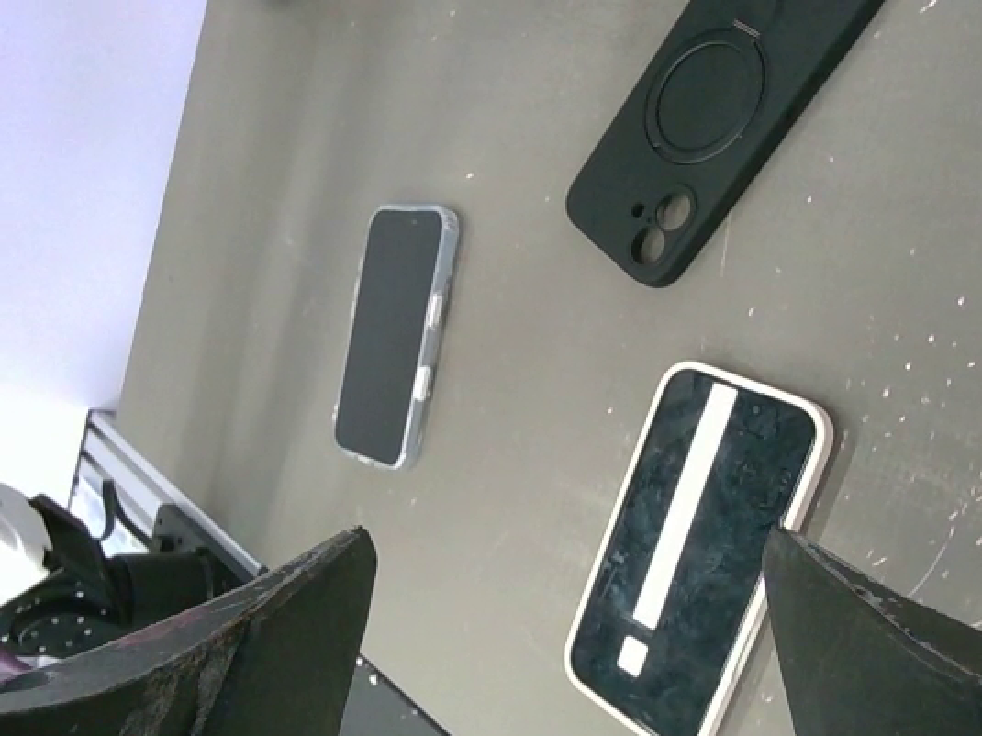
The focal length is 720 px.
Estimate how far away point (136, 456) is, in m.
0.64
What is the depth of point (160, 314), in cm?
63.5
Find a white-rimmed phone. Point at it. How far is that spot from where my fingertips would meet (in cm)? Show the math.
Where the fingertips would meet: pixel (569, 544), depth ~ 14.9 cm
White-rimmed phone: pixel (731, 450), depth ~ 28.0 cm
Ahead = object depth - fingertip depth = 28.0 - 14.9 = 13.1 cm
Right of the fingertips ~ 6.0 cm
Down from the fingertips ~ -1.9 cm
Distance = sqrt(ahead**2 + right**2 + down**2) = sqrt(13.1**2 + 6.0**2 + (-1.9)**2) = 14.5 cm
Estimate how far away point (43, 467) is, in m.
0.70
